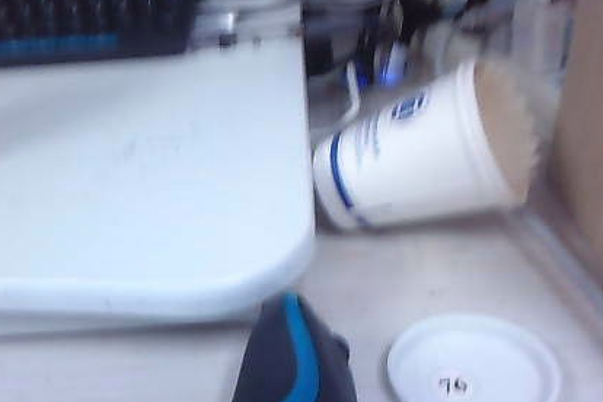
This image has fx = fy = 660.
Operator: After spinning the image half a turn, is the tipped paper cup on the left-hand side?
Robot: yes
Operator: Moving the tipped paper cup away from the photo's centre by pushing: which side is the pusher on, left or right?
Robot: left
